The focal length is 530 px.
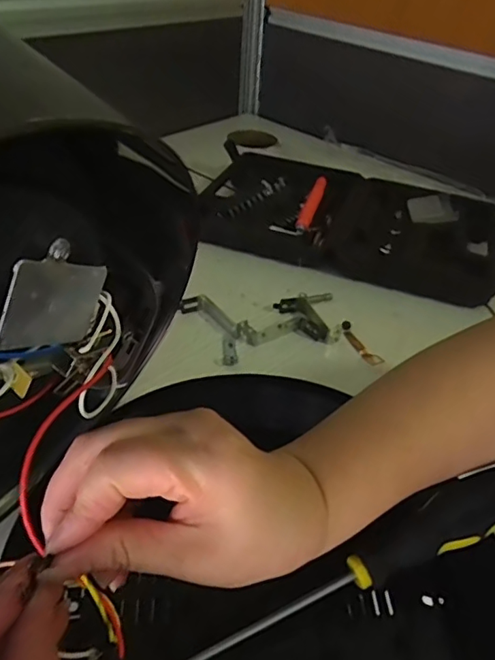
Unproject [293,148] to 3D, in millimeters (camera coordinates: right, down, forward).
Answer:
(73, -286, 838)

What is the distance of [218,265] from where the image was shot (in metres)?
0.54

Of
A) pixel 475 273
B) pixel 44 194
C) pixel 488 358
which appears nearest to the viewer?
pixel 44 194

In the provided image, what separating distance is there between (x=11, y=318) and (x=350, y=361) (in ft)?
0.97

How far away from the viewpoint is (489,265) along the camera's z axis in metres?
0.53

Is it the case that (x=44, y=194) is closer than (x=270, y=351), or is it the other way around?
(x=44, y=194)

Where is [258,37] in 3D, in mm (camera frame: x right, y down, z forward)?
(18, -465, 850)

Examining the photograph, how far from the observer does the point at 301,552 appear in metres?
0.22

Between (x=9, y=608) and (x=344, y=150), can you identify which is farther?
(x=344, y=150)

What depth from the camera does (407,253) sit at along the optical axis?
569mm

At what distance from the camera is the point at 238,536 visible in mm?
199

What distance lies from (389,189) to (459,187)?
0.426 ft

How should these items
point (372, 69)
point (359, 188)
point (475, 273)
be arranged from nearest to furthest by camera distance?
point (475, 273), point (359, 188), point (372, 69)

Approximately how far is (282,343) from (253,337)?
0.03m

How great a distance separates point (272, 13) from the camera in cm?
81.0

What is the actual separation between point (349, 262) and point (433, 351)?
245 millimetres

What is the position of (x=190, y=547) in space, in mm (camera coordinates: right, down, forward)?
(-22, 82, 199)

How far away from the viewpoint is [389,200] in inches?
25.72

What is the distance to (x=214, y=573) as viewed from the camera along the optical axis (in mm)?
203

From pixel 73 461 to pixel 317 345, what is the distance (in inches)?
11.71

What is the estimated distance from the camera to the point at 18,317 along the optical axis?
236 mm

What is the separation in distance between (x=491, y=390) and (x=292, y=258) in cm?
31.1

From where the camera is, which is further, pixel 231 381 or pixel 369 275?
pixel 369 275
